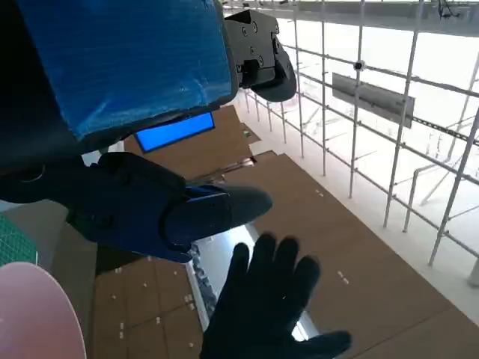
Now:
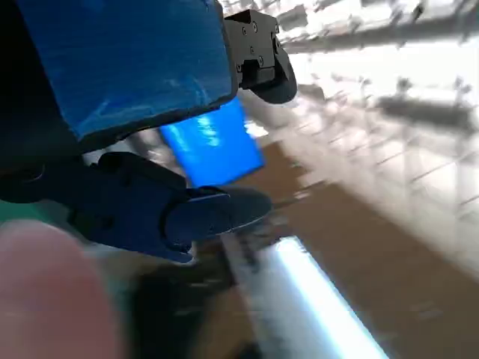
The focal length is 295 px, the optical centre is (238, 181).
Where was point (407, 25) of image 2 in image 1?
[371, 4]
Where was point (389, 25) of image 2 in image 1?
[355, 1]
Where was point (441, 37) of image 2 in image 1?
[399, 23]
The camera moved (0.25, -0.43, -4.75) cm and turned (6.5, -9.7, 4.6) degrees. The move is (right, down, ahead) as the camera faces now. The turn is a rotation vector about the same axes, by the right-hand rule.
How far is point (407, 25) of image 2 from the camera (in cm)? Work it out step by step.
Match in image 1: (371, 4)
Lens distortion: small
With the camera's turn undone = (371, 4) rotated by (-6.5, 9.7, -4.6) degrees = (411, 21)
Disparity in x = 411 - 407 = 4 px, too small to triangulate
Estimated depth: about 271.6 cm
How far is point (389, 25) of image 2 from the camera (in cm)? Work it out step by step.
Match in image 1: (355, 1)
Lens distortion: small
With the camera's turn undone = (355, 1) rotated by (-6.5, 9.7, -4.6) degrees = (393, 21)
Disparity in x = 393 - 389 = 4 px, too small to triangulate
Estimated depth: about 287.7 cm
